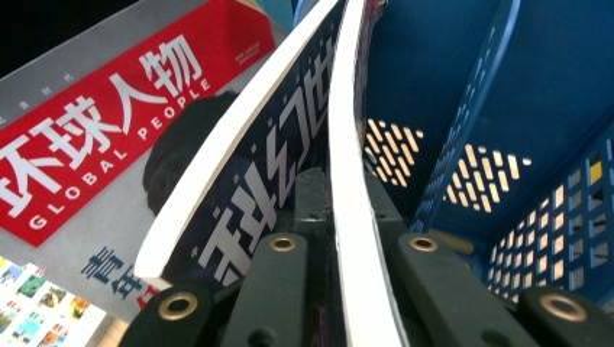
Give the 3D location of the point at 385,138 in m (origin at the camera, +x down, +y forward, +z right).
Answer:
(-0.032, 0.286, 0.073)

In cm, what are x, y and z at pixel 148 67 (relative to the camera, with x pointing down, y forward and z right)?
(-5.8, 17.1, -8.6)

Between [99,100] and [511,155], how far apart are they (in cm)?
27.9

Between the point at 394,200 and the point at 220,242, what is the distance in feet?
0.98

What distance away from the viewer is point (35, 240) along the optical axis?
152mm

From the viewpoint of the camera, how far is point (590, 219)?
174 millimetres

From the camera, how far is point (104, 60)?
0.15 metres

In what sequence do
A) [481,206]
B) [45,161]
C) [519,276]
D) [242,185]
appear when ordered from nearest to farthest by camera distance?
[242,185], [45,161], [519,276], [481,206]

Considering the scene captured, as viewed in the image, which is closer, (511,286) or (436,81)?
(436,81)

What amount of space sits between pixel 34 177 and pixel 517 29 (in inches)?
10.32

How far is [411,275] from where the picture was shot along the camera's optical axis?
2.44 inches

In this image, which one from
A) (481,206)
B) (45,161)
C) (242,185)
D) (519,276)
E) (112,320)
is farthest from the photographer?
(112,320)

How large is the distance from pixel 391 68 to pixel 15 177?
0.23 m

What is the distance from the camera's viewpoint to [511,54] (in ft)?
0.61

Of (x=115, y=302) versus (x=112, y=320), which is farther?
(x=112, y=320)

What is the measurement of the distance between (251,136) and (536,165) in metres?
0.24

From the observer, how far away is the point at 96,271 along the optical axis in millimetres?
174

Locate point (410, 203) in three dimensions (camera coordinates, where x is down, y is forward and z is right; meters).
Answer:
(0.033, 0.344, 0.115)

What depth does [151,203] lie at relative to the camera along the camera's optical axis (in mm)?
191

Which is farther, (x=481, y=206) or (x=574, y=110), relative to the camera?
(x=481, y=206)

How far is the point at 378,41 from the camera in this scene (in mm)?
215

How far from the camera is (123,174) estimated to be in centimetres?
17.6

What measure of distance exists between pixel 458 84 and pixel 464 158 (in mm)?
77
